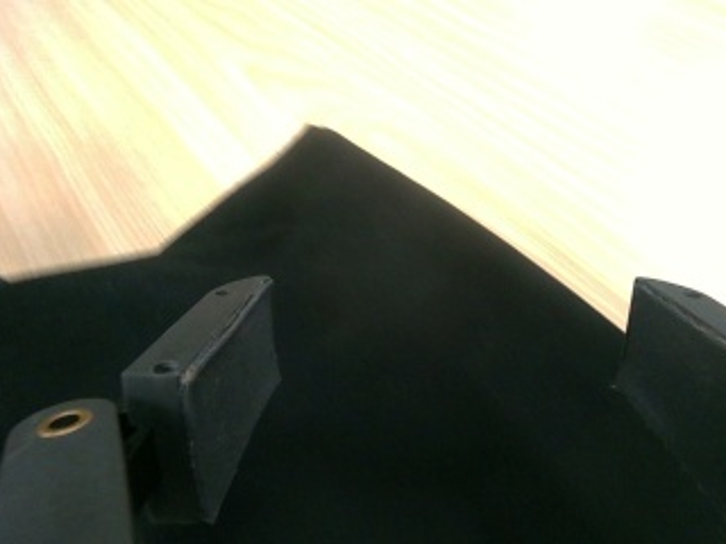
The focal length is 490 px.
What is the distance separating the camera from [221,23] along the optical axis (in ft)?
0.99

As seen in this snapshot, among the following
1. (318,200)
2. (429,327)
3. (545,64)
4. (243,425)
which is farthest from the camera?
(545,64)

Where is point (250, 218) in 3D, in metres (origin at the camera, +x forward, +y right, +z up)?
(0.216, -0.047, 0.023)

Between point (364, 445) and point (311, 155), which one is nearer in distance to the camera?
point (364, 445)

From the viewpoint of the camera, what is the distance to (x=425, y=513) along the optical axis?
13.3 centimetres

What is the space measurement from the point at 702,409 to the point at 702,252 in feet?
0.46

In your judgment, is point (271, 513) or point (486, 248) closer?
point (271, 513)

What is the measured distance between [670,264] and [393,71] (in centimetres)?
16.8

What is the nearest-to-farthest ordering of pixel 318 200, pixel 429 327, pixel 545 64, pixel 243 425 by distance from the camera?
pixel 243 425 < pixel 429 327 < pixel 318 200 < pixel 545 64

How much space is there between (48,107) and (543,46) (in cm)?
26.7

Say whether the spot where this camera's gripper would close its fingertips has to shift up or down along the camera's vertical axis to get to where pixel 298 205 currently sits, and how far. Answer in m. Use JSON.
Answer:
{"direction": "up", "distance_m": 0.036}

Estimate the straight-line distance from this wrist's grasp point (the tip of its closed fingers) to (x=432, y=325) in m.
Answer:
0.07

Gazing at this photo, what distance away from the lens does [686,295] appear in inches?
3.21

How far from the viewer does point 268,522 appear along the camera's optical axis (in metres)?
0.13

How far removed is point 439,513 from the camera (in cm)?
13.3

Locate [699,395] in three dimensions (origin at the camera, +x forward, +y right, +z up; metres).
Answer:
(0.073, 0.053, -0.019)

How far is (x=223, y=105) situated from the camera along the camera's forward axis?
258 millimetres

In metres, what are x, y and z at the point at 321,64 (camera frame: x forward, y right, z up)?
(0.271, -0.022, 0.113)

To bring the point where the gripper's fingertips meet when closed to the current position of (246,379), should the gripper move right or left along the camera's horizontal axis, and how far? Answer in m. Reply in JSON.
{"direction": "left", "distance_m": 0.038}

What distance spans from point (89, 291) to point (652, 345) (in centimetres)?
19.2

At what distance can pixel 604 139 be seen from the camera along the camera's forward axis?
8.69 inches

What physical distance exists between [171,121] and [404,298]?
158mm

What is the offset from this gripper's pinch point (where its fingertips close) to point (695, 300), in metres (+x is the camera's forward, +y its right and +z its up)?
(-0.031, 0.039, 0.002)

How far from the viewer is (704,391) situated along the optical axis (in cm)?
7.2

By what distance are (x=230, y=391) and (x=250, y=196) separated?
0.15 meters

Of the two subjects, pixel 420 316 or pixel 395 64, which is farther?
pixel 395 64

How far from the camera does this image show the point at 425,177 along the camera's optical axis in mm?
219
